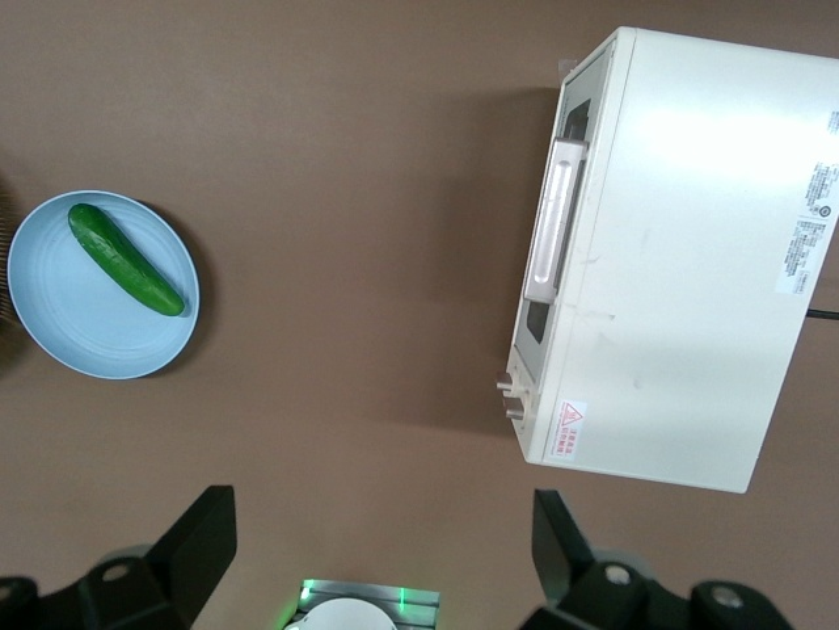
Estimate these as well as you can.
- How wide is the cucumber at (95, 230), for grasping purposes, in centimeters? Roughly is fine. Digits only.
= 4
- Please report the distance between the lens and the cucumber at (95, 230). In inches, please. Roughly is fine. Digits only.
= 22
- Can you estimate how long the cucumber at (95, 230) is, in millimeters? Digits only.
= 163
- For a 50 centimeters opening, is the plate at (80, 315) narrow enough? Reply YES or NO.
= YES
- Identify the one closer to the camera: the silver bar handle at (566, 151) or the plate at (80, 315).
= silver bar handle
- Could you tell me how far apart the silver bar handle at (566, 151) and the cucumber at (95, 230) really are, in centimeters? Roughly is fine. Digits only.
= 51
